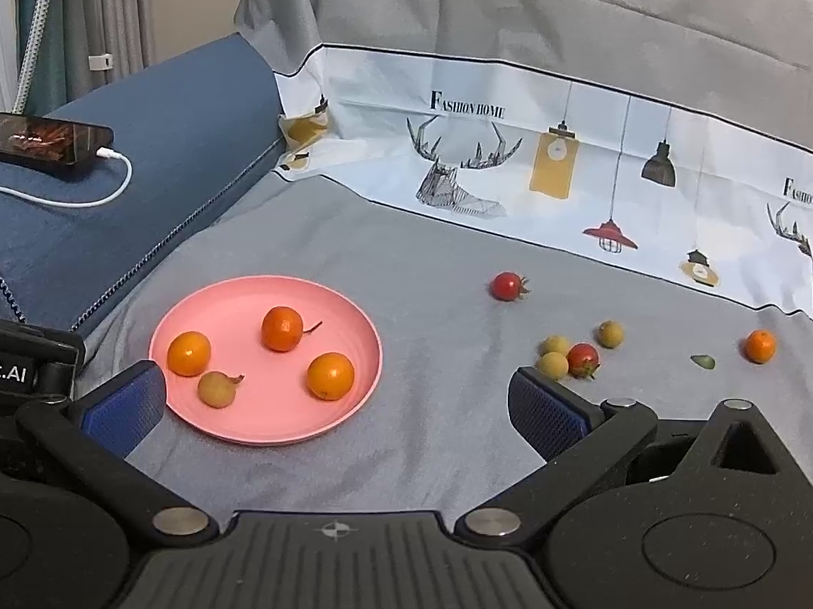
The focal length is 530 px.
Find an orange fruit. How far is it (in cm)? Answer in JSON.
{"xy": [328, 375], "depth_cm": 41.5}
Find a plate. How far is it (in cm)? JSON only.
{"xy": [273, 407], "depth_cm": 41.6}
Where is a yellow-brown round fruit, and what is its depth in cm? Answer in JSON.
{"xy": [608, 333], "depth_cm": 48.5}
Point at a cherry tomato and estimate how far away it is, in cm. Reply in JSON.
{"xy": [506, 285], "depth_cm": 55.0}
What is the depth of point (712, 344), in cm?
48.5
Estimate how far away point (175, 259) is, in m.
0.54
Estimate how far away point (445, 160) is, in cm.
77.7
